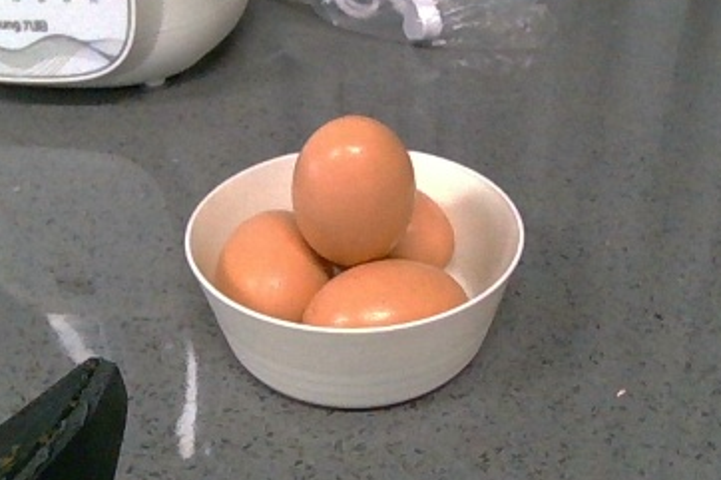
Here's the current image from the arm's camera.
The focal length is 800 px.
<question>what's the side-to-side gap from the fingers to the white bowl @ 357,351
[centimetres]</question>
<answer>Around 1.2 cm to the left.</answer>
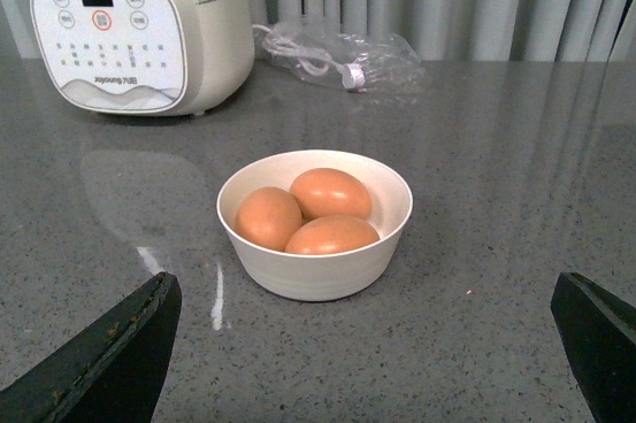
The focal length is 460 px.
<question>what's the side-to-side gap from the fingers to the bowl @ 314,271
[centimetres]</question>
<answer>Around 1.2 cm to the left.</answer>
